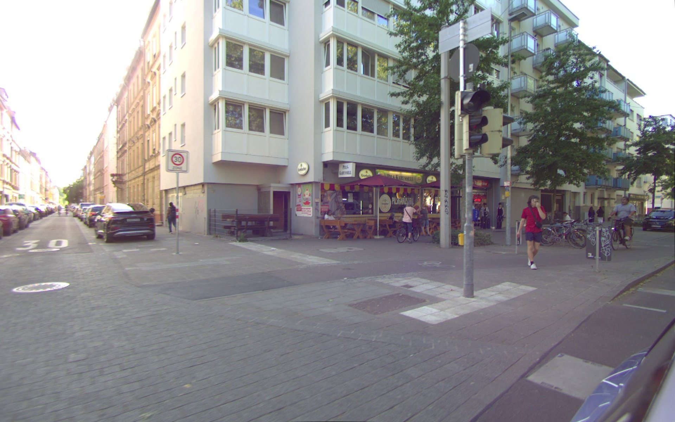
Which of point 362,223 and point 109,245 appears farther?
point 362,223

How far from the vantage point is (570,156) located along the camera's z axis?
17.8 metres

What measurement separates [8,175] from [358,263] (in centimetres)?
6276

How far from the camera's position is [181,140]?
19718 millimetres

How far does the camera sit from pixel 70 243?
534 inches

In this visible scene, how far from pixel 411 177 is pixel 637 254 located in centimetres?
1110

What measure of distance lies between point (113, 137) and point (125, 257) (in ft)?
160

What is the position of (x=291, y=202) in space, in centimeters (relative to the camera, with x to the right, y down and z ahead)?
(-211, -21, 1768)

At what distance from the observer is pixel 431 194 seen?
81.6 feet

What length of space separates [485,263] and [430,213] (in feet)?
41.9

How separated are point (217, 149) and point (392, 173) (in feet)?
30.3

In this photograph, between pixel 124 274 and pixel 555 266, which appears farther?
pixel 555 266

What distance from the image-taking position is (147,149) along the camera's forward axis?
2963 centimetres

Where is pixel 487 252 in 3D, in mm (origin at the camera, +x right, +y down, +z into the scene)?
(4924, 1391, 11116)

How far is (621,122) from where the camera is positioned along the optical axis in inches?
1645

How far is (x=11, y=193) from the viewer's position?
178ft

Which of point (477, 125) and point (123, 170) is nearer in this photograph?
point (477, 125)

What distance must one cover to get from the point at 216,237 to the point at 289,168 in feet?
16.3

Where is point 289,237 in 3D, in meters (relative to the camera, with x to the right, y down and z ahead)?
(-1.90, 1.30, 15.32)

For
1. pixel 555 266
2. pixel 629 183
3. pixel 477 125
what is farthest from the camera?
pixel 629 183

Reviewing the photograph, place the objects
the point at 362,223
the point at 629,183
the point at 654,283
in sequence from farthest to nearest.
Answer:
the point at 629,183 > the point at 362,223 > the point at 654,283

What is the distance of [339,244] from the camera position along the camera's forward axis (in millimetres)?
12802

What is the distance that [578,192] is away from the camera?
34261 mm
